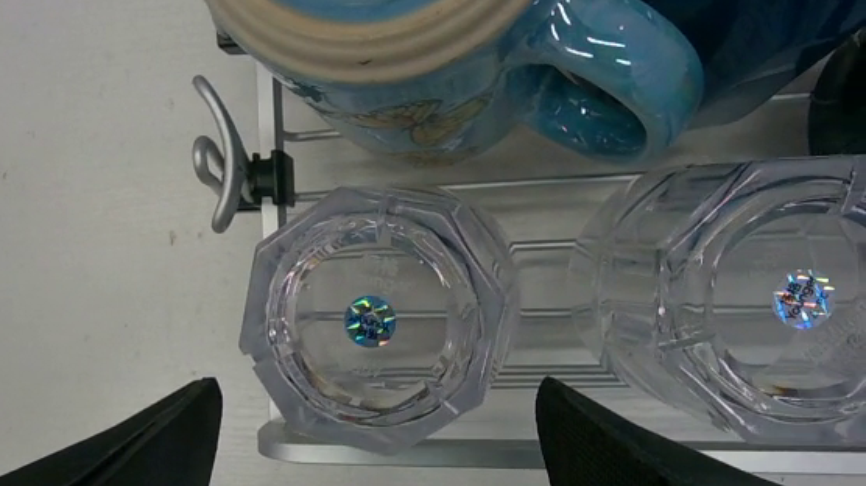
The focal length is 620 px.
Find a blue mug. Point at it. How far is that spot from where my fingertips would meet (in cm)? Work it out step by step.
Where the fingertips would meet: at (374, 379), depth ≈ 14.9 cm
Blue mug: at (427, 38), depth ≈ 11.6 cm
Ahead = object depth − fingertip depth = 11.6 − 14.9 = -3.3 cm
Right of the fingertips ≈ 1.0 cm
Down from the fingertips ≈ -6.9 cm
Total distance = √(ahead² + right² + down²) = √((-3.3)² + 1.0² + (-6.9)²) = 7.7 cm
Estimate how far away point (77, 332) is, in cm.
31.7
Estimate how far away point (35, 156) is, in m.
0.313
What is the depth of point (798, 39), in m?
0.135
